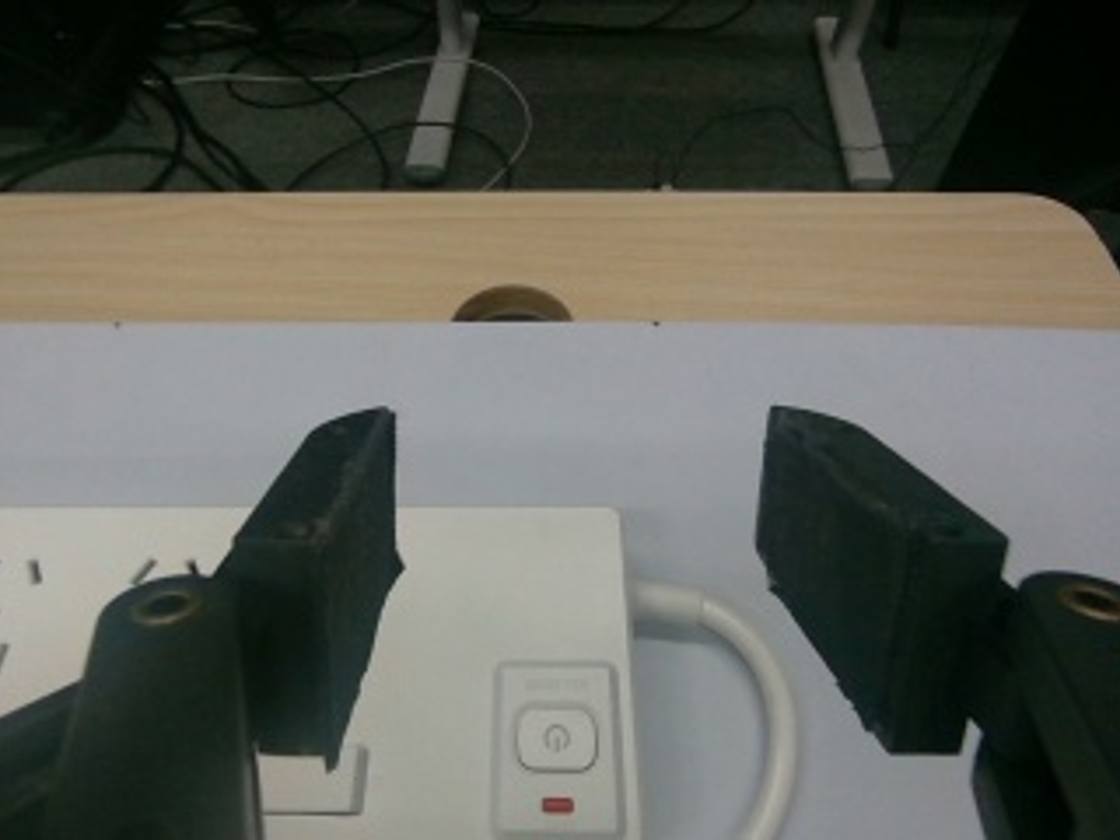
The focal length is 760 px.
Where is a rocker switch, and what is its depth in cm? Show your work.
Position in the image: (554, 743)
Edges: (516, 738), (596, 738)
Size in the image = 596 - 516 = 80 px
Actual size: about 1.8 cm
Depth = focal length * actual size / size in the image = 760 * 1.8 / 80 = 17.1 cm
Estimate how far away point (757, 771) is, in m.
0.190
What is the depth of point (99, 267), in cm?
33.5
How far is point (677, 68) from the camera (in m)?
1.482
